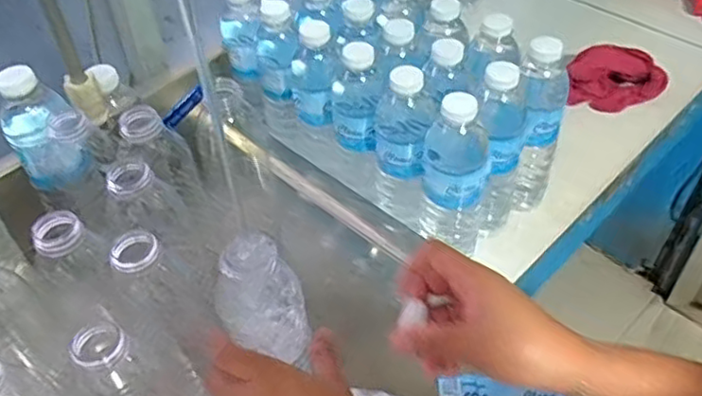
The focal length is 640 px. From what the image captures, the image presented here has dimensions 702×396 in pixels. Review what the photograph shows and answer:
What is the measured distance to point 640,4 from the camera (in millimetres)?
1071

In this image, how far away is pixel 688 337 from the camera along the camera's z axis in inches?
61.28

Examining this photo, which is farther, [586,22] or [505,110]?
[586,22]

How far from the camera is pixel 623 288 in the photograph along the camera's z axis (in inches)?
64.14

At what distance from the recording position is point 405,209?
691mm

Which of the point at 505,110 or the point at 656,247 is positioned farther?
the point at 656,247

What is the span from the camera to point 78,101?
54.8cm

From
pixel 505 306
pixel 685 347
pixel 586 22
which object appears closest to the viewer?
pixel 505 306

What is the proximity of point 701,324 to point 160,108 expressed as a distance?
140.6cm

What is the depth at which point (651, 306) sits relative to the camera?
1.601 m

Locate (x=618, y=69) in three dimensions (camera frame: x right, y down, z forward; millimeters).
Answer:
(358, -172, 855)

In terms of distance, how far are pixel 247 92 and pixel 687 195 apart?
1.014 m

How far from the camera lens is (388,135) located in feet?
2.086

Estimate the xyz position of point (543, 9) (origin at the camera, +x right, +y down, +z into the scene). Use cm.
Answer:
(31.8, -31.1, 105.7)

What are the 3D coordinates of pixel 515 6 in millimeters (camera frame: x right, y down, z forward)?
(272, -317, 1059)

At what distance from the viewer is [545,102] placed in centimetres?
67.9

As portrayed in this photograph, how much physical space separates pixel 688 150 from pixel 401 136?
877 millimetres

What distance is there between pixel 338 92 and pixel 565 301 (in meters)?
1.111

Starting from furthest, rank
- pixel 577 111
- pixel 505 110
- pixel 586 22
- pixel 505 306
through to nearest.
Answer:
pixel 586 22 → pixel 577 111 → pixel 505 110 → pixel 505 306

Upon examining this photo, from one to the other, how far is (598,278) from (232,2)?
1275 mm

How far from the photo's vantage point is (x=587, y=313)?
1575mm

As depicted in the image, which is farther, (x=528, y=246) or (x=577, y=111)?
(x=577, y=111)

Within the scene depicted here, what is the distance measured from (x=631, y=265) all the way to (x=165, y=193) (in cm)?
147.4
